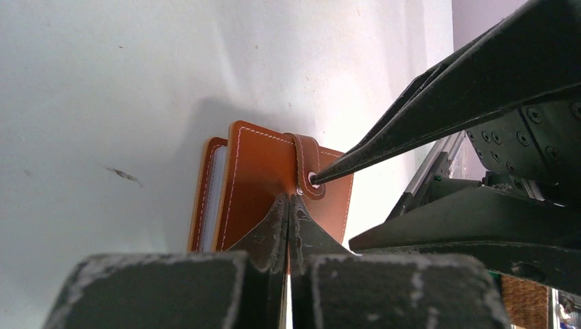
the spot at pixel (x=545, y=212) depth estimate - 10.1 centimetres
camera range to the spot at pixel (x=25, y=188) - 9.0 centimetres
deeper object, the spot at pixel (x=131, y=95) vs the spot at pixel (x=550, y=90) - The spot at pixel (x=131, y=95)
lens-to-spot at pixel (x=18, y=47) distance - 8.8 centimetres
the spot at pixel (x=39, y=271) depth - 9.4 centimetres
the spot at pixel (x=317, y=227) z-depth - 9.9 centimetres
